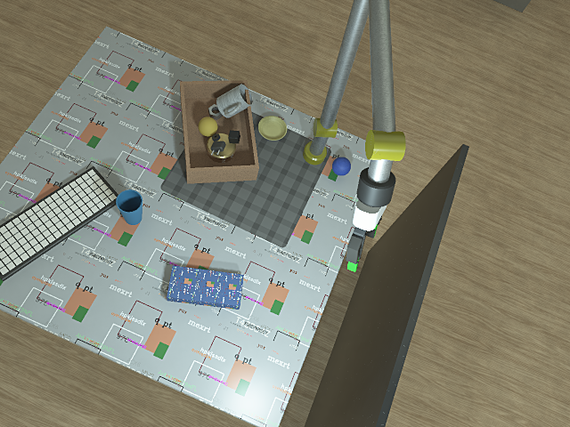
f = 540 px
(1) Report the depth value at the keyboard at (52,220). I need it in feet.
Solution: The camera is 4.7 feet from the keyboard at (52,220).
(2) I'd like the distance from the camera to the cup at (130,204). I need it in feet.
Solution: It's about 4.8 feet away.
(3) Estimate the true distance between the ball at (207,126) and the keyboard at (52,220). I need it in feet.
Solution: That's roughly 1.6 feet.
